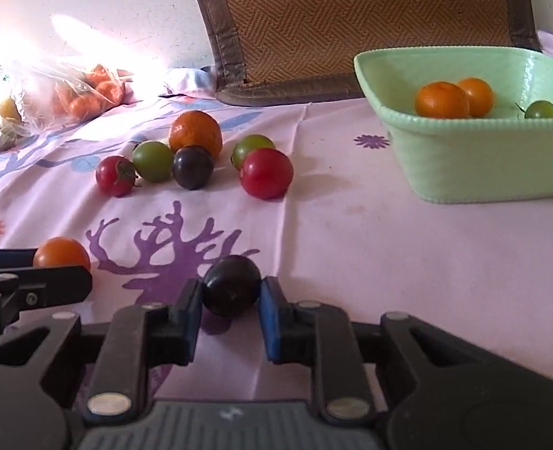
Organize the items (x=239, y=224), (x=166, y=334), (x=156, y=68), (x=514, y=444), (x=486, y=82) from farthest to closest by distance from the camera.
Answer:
(x=156, y=68) > (x=486, y=82) > (x=239, y=224) > (x=166, y=334) > (x=514, y=444)

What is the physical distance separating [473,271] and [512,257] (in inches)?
0.96

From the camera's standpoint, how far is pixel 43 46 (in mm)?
480

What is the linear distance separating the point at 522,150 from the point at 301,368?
0.146m

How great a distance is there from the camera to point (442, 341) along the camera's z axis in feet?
0.253

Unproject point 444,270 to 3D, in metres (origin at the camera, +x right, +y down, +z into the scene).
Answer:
(0.076, 0.021, 0.172)

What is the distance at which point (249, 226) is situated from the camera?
217 mm

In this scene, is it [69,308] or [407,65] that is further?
[407,65]

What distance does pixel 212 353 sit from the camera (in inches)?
5.96

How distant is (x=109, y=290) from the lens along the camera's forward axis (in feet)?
0.615

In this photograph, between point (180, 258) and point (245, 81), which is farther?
point (245, 81)

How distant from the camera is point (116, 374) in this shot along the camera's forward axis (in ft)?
0.213

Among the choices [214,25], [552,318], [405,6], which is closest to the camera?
[552,318]

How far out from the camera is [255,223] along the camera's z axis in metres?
0.219

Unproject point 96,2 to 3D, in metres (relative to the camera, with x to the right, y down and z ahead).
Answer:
(-0.232, -0.292, 0.438)

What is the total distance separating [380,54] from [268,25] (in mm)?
185

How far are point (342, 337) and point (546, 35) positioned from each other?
1.587 feet

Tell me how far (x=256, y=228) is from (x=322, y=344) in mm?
138

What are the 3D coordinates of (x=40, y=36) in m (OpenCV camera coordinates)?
(-0.338, -0.272, 0.469)

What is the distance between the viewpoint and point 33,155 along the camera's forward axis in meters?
0.362

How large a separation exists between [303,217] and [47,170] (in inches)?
9.44

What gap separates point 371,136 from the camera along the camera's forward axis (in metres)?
0.291
